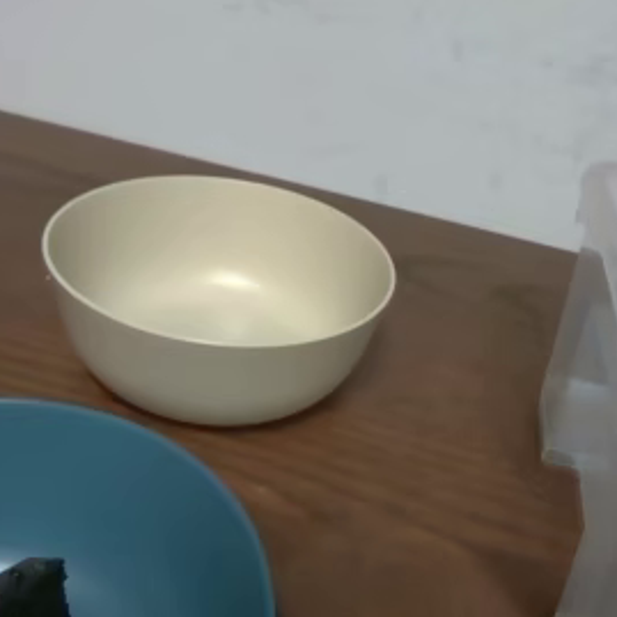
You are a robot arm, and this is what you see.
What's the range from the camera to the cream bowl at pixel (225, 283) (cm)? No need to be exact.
Roughly 44 cm.
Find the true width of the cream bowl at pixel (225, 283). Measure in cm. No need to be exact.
Roughly 15 cm.
